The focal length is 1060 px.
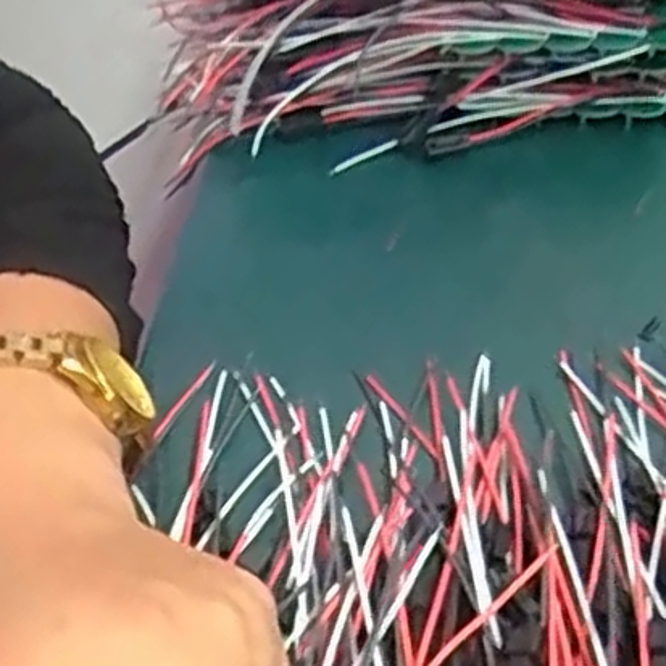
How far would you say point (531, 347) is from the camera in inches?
12.91

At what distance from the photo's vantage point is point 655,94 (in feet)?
1.427

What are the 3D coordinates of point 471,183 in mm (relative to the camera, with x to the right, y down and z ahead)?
(53, -58, 405)

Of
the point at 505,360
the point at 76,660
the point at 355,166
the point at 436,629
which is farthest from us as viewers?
the point at 355,166

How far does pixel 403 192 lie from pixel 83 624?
0.879 feet

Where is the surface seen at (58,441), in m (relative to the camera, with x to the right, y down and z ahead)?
(-0.061, 0.024, 0.236)

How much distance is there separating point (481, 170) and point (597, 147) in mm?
57

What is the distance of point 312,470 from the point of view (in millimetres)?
291

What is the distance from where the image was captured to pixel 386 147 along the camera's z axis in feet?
1.407

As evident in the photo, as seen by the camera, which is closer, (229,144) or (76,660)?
(76,660)

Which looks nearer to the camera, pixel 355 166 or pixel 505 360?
pixel 505 360

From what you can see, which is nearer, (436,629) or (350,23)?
(436,629)

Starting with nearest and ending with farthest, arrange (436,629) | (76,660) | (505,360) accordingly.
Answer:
(76,660), (436,629), (505,360)

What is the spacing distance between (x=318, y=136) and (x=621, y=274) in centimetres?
14.9

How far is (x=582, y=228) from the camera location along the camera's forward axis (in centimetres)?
37.9

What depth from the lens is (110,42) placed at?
0.665 meters

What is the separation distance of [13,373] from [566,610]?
0.137 meters

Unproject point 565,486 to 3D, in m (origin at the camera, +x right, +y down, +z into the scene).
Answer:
(0.060, 0.039, 0.274)

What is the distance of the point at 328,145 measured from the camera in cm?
44.6

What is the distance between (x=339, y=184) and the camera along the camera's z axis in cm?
41.7

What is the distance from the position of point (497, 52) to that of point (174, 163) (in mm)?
145

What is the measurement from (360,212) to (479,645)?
0.210 meters

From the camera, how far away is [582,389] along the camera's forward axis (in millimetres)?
309
